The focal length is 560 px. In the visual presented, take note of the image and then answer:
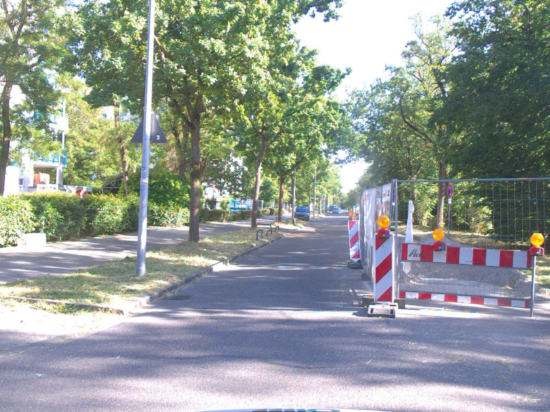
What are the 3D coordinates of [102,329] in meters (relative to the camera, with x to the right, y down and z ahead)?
(-2.33, 1.59, 7.47)

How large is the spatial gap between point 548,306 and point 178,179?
28.1 m

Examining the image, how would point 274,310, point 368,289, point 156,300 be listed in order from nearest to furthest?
point 274,310
point 156,300
point 368,289

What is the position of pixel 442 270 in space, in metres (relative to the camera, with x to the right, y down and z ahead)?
(4.09, 1.49, 13.58)

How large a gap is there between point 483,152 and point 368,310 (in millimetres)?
15052

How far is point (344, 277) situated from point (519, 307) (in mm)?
4318

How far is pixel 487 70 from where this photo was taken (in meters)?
16.7

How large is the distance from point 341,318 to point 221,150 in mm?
29482

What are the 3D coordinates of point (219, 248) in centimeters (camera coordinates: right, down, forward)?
(-186, 132, 1838)

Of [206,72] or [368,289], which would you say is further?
[206,72]

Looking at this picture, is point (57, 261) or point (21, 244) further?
point (21, 244)

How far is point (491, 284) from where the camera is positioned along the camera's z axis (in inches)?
485

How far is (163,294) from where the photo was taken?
10.3 metres

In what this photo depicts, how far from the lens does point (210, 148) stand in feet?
130

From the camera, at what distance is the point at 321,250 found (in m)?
21.2

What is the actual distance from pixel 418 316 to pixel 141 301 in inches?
174

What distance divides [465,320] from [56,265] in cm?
945

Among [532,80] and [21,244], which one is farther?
[21,244]

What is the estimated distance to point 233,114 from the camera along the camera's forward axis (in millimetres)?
23147

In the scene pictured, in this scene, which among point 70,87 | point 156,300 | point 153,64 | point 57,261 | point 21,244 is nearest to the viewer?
point 156,300

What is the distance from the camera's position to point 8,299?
8673 millimetres

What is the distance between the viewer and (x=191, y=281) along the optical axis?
12.1m

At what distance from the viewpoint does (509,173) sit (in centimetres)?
2059
